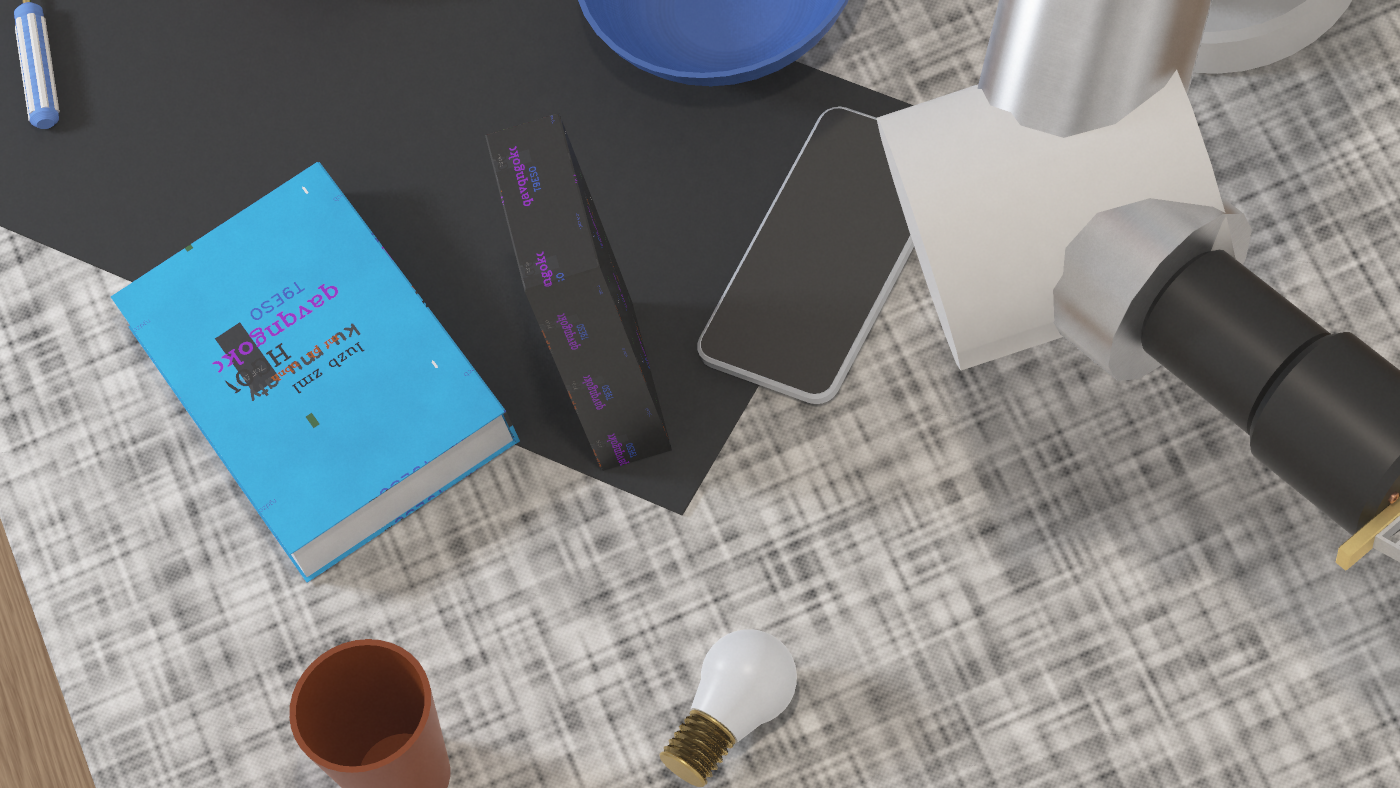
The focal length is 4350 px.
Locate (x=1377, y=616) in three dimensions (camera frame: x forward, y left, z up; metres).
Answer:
(1.966, -0.306, -0.101)

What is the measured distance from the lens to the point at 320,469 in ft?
6.762

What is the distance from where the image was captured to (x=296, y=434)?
6.800 ft

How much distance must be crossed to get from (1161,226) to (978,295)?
7.8 centimetres

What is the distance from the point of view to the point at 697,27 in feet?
7.138

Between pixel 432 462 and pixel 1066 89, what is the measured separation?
1.470 ft

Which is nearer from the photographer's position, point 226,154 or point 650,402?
point 650,402

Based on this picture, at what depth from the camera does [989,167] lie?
174.3cm

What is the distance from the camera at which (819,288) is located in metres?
2.087

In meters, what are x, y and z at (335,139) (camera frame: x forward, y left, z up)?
(2.187, 0.183, 0.128)

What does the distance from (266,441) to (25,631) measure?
0.857 m

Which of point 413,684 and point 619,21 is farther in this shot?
point 619,21

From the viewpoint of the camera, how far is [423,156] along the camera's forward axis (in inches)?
85.55

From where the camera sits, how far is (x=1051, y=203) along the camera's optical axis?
1739mm

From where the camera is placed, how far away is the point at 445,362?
2.077m

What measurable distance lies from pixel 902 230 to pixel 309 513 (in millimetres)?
315
